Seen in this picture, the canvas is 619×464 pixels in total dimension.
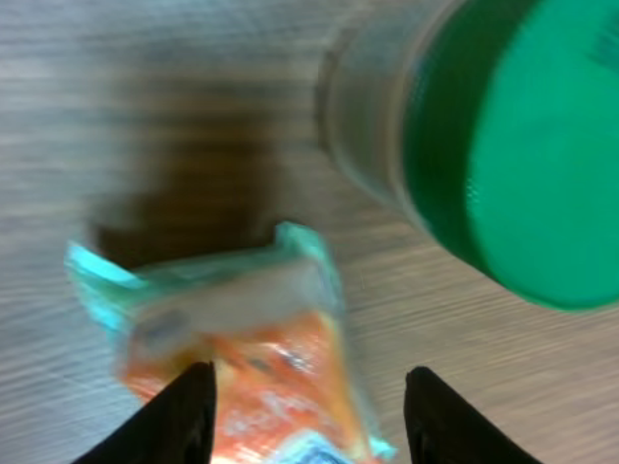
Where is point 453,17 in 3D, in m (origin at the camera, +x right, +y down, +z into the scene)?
(0.026, -0.039, 0.077)

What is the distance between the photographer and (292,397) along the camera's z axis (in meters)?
0.111

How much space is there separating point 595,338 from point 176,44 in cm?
23.7

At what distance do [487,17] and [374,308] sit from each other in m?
0.126

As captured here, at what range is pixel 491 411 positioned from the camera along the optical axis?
0.218m

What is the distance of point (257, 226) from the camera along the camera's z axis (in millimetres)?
151

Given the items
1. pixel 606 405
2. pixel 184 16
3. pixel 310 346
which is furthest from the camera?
pixel 606 405

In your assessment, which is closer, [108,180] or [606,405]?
[108,180]

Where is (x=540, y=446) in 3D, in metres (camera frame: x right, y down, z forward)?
(0.130, 0.121, 0.240)

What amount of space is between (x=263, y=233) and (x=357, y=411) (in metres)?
0.066

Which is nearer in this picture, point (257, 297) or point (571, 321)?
point (257, 297)

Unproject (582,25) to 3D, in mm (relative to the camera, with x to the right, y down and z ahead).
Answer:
(39, -29, 60)

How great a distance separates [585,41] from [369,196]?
0.325 ft

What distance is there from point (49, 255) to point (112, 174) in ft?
0.109

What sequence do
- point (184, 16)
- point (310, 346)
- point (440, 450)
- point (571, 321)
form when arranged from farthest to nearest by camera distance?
point (571, 321) → point (184, 16) → point (310, 346) → point (440, 450)

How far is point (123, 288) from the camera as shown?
0.406 ft

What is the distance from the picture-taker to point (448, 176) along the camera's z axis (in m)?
0.072

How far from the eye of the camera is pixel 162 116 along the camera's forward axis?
0.130 metres

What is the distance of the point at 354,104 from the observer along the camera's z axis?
112mm

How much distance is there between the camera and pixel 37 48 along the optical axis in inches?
4.56

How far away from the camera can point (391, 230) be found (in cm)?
16.5

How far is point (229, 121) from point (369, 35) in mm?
49

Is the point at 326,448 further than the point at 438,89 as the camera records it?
Yes
